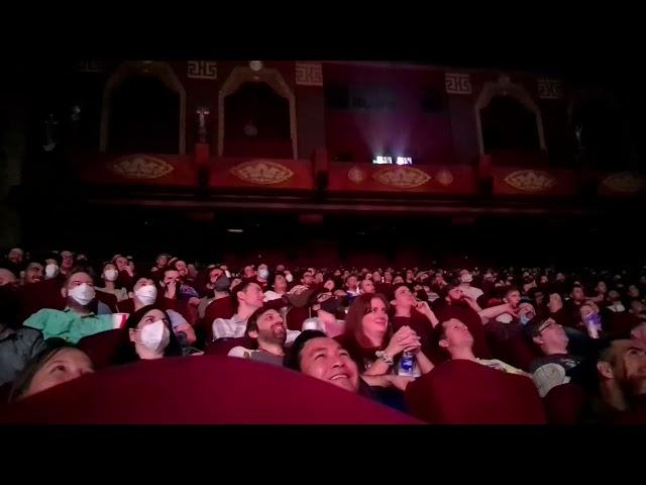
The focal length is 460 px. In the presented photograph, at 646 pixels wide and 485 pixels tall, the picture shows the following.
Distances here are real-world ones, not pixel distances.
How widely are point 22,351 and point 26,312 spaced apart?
75 centimetres

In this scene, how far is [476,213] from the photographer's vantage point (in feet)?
23.4

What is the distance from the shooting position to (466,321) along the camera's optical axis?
255cm

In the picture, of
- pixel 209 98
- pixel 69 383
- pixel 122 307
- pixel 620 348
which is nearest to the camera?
pixel 69 383

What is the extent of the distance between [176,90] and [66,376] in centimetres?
761

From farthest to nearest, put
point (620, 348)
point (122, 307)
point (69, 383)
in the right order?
point (122, 307) → point (620, 348) → point (69, 383)

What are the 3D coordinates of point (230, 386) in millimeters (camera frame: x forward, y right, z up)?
(690, -140, -217)

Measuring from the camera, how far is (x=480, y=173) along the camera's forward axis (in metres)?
7.13

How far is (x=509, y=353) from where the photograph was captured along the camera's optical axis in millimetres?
2379

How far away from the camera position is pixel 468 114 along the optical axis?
884 cm

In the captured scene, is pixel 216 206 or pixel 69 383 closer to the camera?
pixel 69 383

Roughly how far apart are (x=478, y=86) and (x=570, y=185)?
9.27 ft

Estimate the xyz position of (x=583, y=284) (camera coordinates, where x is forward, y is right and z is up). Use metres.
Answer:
(4.97, 2.84, -0.46)

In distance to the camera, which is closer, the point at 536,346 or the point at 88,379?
the point at 88,379

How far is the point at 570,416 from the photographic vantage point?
1.58 metres

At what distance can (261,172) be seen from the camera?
263 inches

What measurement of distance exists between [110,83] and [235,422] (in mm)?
8476

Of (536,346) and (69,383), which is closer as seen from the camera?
(69,383)

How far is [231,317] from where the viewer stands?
261cm

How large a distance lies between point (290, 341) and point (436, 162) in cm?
712

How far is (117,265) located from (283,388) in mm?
3551

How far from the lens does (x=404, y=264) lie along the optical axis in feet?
25.1

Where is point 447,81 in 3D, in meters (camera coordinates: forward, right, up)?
(8.93, 2.44, 3.15)
